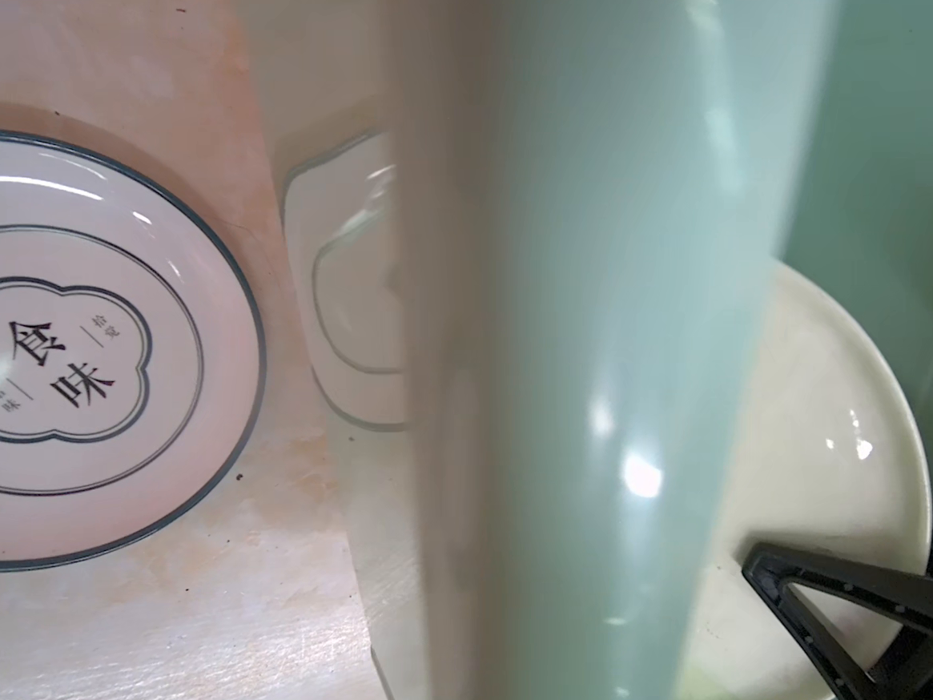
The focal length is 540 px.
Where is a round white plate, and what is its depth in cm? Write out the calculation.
Position in the image: (25, 332)
Opposite edges: (25, 135), (25, 567)
Apparent span = 567 - 135 = 432 px
Real span ≈ 18.2 cm
Depth = focal length × real span / apparent span = 540 × 18.2 / 432 = 22.8 cm
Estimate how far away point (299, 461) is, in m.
0.33
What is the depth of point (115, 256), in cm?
26.3
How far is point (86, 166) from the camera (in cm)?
24.6
